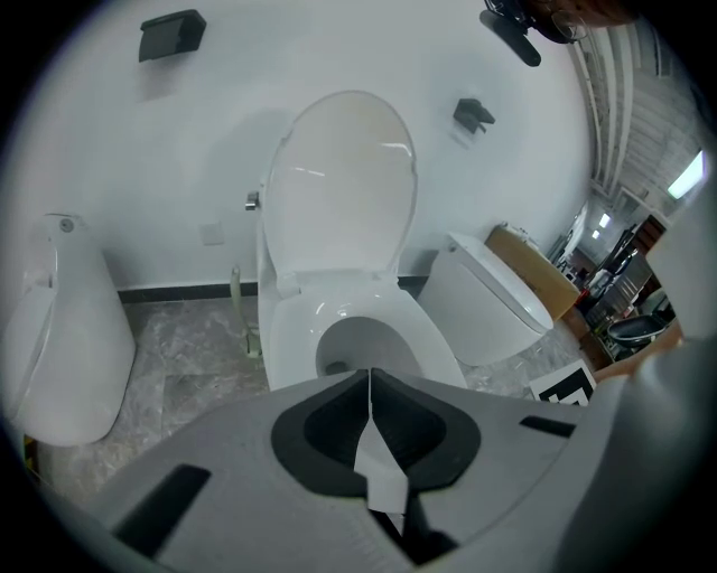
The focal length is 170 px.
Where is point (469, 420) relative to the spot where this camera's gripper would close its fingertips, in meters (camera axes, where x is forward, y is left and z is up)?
(-0.061, -0.033, 0.002)

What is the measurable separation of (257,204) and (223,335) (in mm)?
622

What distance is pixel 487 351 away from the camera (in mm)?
692

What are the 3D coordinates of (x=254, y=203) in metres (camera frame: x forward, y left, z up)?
(0.273, 0.212, 0.162)

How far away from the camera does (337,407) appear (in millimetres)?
72

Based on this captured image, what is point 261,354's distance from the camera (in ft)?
1.809

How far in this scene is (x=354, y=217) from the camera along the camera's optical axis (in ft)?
1.237

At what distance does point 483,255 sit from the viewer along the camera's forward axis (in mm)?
773

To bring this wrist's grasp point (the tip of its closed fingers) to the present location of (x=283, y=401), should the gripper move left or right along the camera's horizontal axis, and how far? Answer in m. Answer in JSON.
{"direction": "left", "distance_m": 0.045}

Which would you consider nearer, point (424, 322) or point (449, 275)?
point (424, 322)

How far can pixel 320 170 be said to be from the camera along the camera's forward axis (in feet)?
0.929

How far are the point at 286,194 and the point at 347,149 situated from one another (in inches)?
5.99

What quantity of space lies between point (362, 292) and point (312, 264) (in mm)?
139

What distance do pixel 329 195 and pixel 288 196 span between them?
86 mm

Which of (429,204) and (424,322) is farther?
(429,204)

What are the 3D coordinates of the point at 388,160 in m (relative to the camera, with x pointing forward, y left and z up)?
(0.319, -0.051, 0.278)

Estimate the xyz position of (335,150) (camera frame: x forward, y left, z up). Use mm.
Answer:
(274, 57, 265)

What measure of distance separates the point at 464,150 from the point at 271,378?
1.107 metres

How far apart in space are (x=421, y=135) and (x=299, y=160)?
0.606 meters

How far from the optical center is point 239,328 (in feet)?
2.078

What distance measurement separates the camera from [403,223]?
0.427 metres

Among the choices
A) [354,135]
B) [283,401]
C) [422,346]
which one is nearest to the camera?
[283,401]

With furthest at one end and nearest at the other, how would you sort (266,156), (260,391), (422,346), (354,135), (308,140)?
(260,391) > (266,156) > (422,346) > (354,135) > (308,140)

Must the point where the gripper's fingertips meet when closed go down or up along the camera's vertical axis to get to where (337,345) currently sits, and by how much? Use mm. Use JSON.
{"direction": "down", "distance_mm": 113}

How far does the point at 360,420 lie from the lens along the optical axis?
0.300 feet

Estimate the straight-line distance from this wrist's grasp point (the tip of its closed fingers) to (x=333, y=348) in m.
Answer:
0.389

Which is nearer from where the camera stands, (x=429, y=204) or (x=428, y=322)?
(x=428, y=322)
